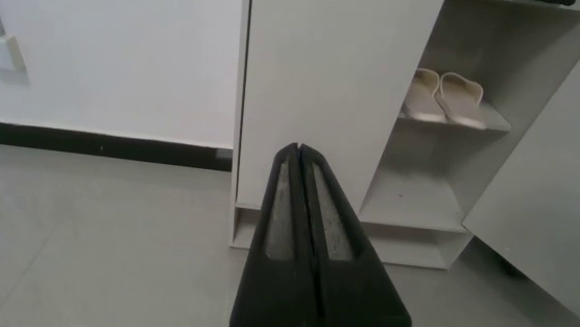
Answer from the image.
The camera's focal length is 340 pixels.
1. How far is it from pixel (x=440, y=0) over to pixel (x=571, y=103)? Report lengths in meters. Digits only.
0.251
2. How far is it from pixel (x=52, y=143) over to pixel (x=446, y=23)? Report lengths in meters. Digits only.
0.938
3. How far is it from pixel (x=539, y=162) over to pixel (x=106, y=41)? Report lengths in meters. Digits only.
0.814
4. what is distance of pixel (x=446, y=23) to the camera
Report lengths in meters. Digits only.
0.677
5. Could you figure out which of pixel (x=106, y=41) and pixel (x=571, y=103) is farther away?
pixel (x=106, y=41)
